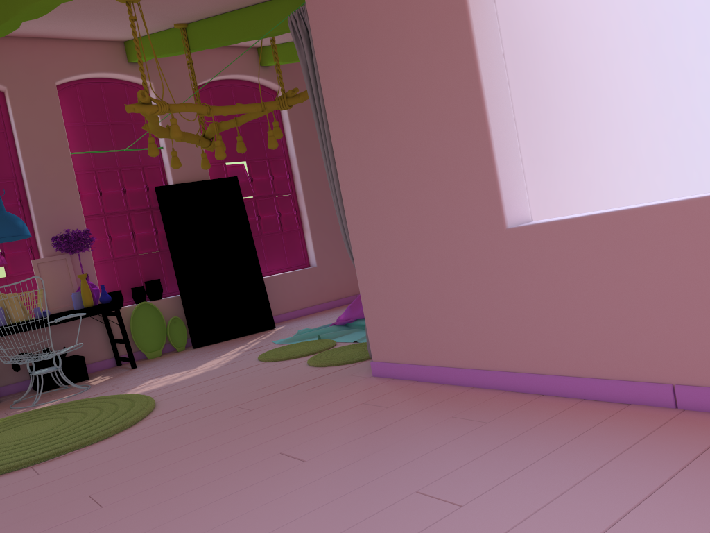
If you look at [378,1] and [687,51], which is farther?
[687,51]

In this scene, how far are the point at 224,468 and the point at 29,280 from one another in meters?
5.48

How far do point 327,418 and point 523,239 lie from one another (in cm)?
154

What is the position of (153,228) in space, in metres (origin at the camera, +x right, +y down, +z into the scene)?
(-2.74, -0.61, 8.37)

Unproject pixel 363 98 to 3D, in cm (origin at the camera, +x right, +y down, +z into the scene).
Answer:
(6, -116, 408)

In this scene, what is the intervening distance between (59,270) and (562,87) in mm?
6089

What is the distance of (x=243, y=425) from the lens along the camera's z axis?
12.7ft

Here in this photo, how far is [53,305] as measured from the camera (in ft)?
23.9

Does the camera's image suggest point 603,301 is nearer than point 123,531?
No

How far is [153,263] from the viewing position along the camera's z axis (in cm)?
836

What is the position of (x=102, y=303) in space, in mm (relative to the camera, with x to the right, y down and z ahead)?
(-2941, 350, 7175)

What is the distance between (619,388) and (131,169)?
7.07 metres

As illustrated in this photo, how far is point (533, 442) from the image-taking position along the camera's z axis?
8.88ft

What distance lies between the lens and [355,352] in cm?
546

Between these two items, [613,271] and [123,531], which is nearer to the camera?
[123,531]

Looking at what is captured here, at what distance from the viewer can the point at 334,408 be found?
12.7 feet

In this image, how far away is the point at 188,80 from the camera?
8605 millimetres

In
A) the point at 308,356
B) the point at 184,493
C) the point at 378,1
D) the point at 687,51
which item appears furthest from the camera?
the point at 308,356

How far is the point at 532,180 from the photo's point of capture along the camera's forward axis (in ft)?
12.0

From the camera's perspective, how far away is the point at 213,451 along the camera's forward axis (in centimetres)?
345

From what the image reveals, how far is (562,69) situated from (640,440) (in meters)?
2.43

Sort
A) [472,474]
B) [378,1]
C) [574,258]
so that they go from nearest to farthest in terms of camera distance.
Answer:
[472,474] → [574,258] → [378,1]

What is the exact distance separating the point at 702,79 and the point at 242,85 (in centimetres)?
637
